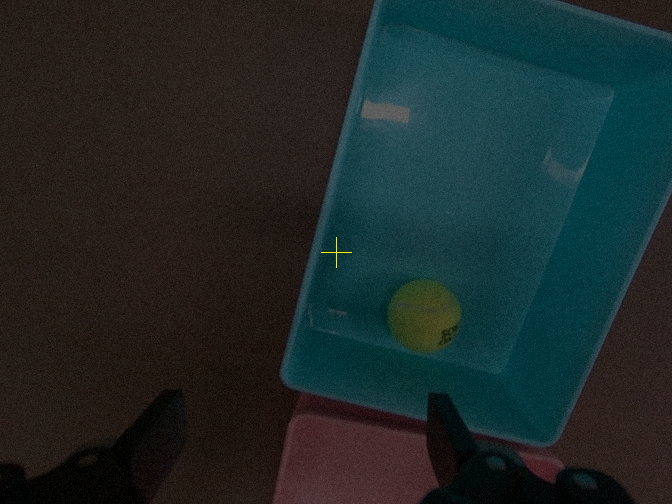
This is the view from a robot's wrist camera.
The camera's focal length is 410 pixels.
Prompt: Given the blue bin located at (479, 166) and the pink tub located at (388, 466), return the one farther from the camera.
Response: The pink tub

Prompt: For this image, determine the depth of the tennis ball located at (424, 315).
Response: About 0.360 m

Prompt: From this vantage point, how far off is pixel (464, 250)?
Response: About 0.409 m

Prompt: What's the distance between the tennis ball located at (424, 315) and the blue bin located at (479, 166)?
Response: About 0.152 m

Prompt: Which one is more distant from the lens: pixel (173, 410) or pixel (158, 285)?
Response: Pixel (158, 285)

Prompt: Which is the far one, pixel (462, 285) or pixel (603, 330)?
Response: Pixel (462, 285)

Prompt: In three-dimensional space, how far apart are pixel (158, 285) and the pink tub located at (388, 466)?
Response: About 0.318 m

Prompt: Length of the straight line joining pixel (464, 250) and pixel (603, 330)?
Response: About 0.136 m

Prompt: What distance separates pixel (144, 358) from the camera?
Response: About 0.433 m

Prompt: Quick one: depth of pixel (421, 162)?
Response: About 0.389 m

